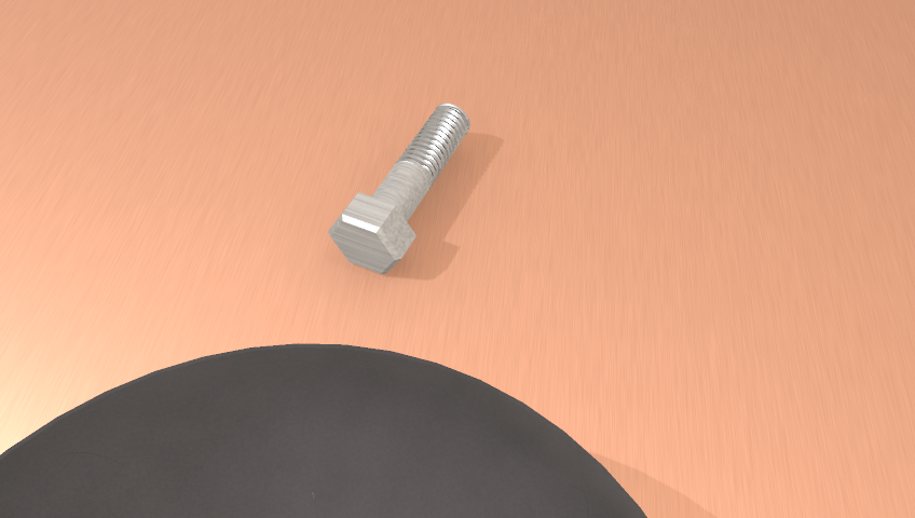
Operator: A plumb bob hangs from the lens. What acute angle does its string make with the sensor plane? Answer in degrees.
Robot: 51
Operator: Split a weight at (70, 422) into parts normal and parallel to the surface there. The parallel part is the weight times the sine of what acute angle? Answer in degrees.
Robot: 88
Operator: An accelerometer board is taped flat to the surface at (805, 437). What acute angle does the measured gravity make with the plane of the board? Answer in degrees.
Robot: 90
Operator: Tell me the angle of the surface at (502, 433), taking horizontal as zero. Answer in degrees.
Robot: 69
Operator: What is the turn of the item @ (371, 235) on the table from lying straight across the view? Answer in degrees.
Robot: 65
